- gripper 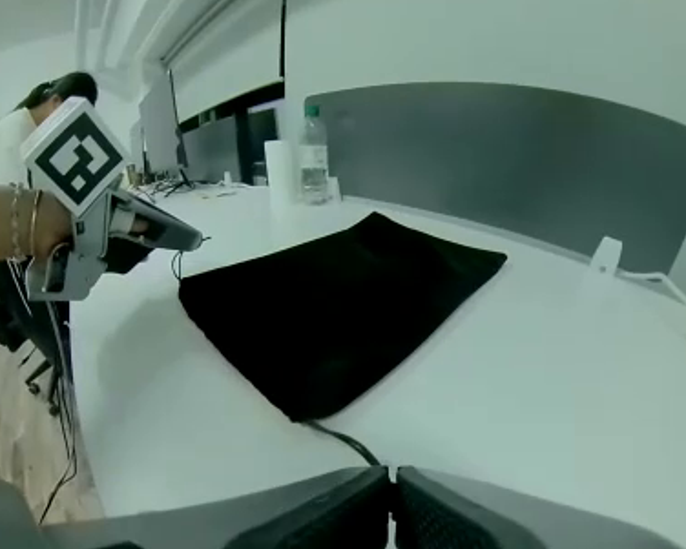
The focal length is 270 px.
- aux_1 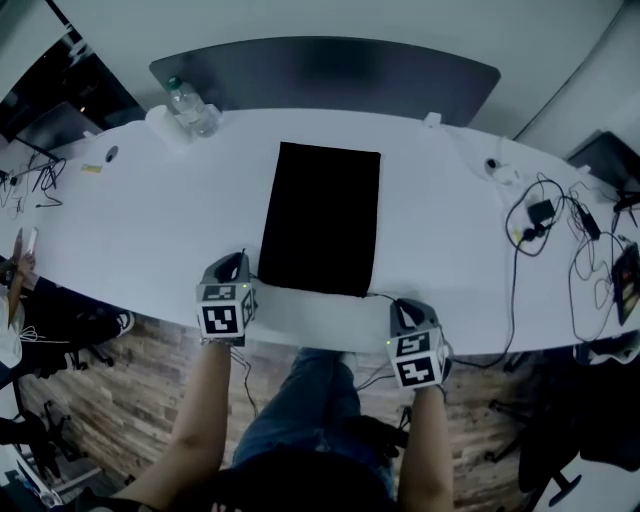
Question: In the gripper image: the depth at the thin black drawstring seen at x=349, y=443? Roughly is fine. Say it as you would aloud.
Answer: Fifteen centimetres.

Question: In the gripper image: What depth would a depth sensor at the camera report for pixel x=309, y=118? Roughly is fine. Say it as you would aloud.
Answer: Sixty centimetres.

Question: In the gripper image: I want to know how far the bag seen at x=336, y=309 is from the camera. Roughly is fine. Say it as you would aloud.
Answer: Twenty-seven centimetres.

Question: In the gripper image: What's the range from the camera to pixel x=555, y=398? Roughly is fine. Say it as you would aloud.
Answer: Fifteen centimetres.

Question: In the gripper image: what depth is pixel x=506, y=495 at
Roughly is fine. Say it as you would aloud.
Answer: Six centimetres.

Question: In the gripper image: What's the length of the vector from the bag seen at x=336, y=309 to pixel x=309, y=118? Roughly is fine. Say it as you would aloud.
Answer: Fifty-one centimetres.

